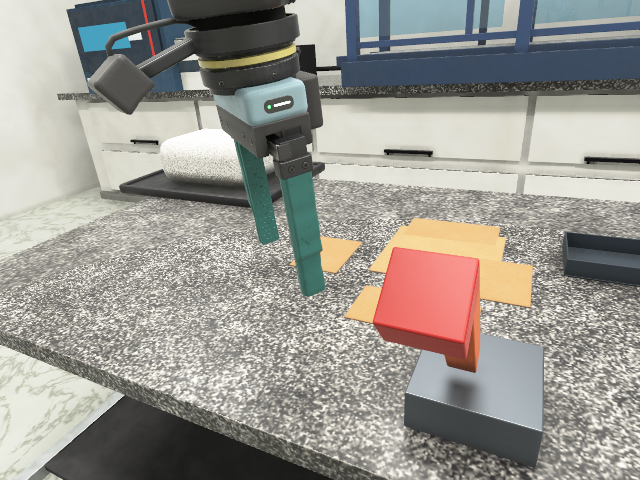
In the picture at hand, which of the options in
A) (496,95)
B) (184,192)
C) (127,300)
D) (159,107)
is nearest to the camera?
(127,300)

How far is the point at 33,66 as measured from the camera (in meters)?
3.469

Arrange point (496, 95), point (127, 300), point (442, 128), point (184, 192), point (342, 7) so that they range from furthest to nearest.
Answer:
point (342, 7) > point (442, 128) > point (496, 95) > point (184, 192) > point (127, 300)

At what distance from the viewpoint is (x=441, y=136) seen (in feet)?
7.489

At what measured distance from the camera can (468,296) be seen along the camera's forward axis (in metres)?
0.270

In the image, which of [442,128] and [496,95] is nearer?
[496,95]

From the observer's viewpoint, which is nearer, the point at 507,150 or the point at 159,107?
the point at 507,150

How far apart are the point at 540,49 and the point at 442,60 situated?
410 millimetres

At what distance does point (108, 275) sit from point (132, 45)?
2444 millimetres

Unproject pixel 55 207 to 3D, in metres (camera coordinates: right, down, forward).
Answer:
(-2.278, -0.280, 3.617)

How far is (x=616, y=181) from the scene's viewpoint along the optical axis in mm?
2012

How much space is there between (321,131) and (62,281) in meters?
1.980

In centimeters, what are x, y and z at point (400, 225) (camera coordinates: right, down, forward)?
(18.4, -3.3, 96.1)

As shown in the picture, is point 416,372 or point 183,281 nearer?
point 416,372

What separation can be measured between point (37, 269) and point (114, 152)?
9.630 feet

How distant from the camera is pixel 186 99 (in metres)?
2.961

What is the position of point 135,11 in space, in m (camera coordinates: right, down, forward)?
(-1.144, -1.417, 2.605)

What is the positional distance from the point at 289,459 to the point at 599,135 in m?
2.144

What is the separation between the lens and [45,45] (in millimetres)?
3532

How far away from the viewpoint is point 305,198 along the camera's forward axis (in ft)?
0.885

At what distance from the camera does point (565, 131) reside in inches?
79.56

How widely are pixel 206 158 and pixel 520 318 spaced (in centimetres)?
94.2

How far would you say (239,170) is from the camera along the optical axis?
1205 millimetres
